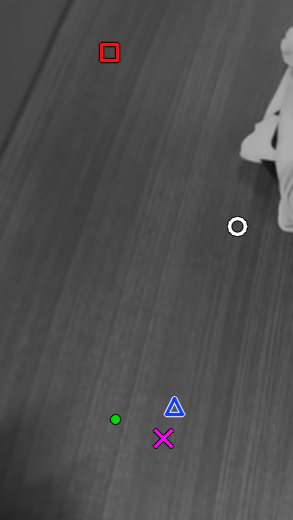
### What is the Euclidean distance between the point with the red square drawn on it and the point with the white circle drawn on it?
204 mm

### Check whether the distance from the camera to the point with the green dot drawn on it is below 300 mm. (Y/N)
N

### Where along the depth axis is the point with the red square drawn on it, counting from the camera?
503 mm

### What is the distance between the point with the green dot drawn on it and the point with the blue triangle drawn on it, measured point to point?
41 mm

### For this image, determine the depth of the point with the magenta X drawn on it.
397 mm

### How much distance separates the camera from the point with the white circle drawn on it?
425 mm

